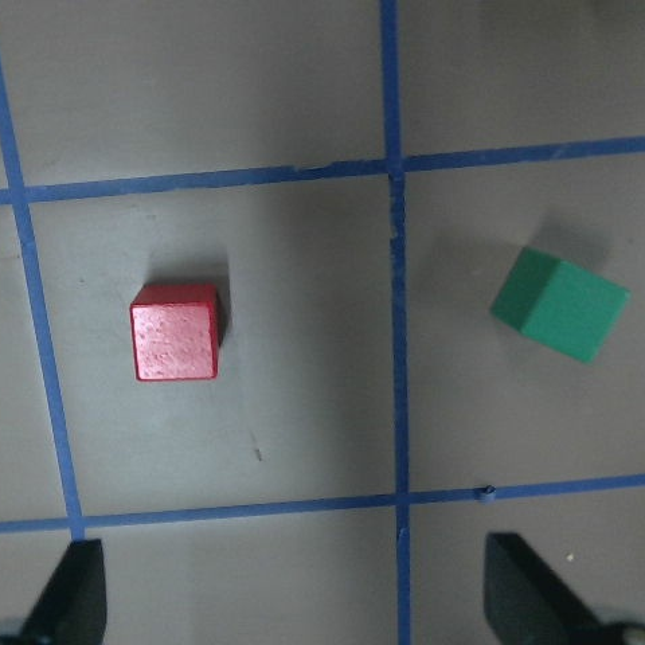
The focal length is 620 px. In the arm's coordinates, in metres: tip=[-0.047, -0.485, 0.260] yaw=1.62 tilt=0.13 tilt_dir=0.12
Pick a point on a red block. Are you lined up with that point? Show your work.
Red block: at (174, 316)
Going straight down, the gripper lands at: (258, 317)
Error right in the image ≈ -0.051 m
Error up in the image ≈ 0.013 m
Image right, in the arm's axes = (cos(yaw), sin(yaw)) = (cos(1.62), sin(1.62)) = (-0.049, 0.999)
Image up, in the arm's axes = (-sin(yaw), cos(yaw)) = (-0.999, -0.049)
Move = error right * image right + error up * image up = -0.051 * (-0.049, 0.999) + 0.013 * (-0.999, -0.049) = (-0.010, -0.052) m
Target = tip + move = (-0.047, -0.485) + (-0.010, -0.052) = (-0.057, -0.537) m
Distance to move = sqrt((-0.010)^2 + (-0.052)^2) = 0.053 m
Lined up (within 0.02 m)? 0.053 >= 0.02, so no
